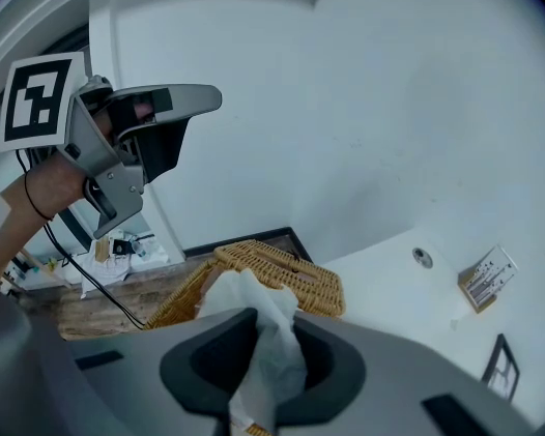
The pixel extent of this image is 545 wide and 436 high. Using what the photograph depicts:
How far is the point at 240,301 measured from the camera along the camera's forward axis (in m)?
0.098

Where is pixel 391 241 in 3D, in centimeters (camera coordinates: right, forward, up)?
(31.6, 35.7, -5.8)

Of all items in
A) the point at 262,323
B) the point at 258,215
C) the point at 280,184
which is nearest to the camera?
the point at 262,323

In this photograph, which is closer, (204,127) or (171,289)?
(204,127)

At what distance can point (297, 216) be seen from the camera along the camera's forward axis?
118.3 cm

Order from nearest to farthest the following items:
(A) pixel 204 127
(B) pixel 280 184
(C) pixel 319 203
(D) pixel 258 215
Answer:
(A) pixel 204 127
(C) pixel 319 203
(B) pixel 280 184
(D) pixel 258 215

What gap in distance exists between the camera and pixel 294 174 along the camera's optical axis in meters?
0.990

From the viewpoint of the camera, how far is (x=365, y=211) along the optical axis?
0.588 metres

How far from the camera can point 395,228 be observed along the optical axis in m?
0.466

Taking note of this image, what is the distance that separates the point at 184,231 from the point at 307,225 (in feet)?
2.971

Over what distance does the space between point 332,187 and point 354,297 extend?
0.604 meters

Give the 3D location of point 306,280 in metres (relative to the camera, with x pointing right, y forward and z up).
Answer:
(0.045, 0.193, -0.081)

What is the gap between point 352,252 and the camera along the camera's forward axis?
69.4 centimetres

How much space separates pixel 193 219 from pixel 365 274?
106.0 cm

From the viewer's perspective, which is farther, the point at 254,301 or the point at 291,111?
the point at 291,111

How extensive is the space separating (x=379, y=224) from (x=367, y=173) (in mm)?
196

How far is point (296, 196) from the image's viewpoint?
1.108m

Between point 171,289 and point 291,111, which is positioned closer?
point 291,111

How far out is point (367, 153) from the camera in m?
0.515

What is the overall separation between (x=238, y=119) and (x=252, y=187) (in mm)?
410

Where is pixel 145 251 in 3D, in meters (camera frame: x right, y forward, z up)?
(-1.145, 1.142, -0.281)

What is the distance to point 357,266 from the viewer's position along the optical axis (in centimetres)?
30.1

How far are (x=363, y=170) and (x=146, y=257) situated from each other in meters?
1.678
